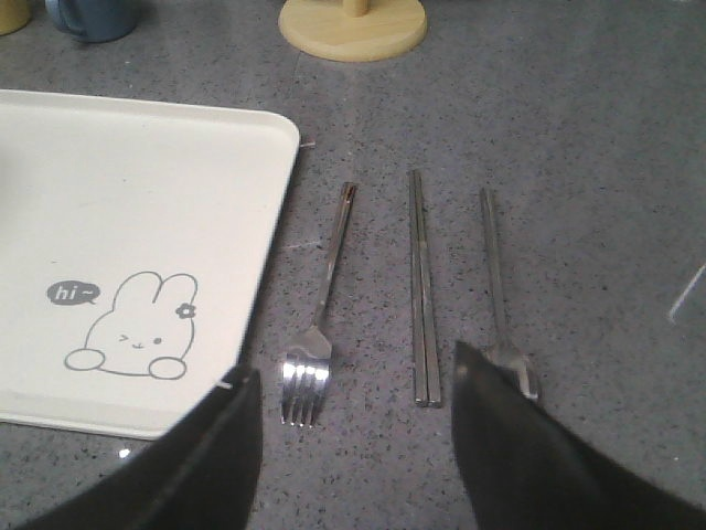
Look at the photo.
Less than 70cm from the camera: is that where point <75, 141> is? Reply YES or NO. YES.
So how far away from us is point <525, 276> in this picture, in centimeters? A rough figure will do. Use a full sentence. Seen from the camera, point <525, 276> lies at a depth of 34cm.
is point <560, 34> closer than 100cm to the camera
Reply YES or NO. YES.
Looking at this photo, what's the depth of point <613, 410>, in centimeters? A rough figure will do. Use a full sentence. The distance between the lens and point <613, 410> is 29cm.
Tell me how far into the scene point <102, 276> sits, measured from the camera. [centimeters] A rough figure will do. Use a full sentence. The photo places point <102, 276> at a depth of 34cm.
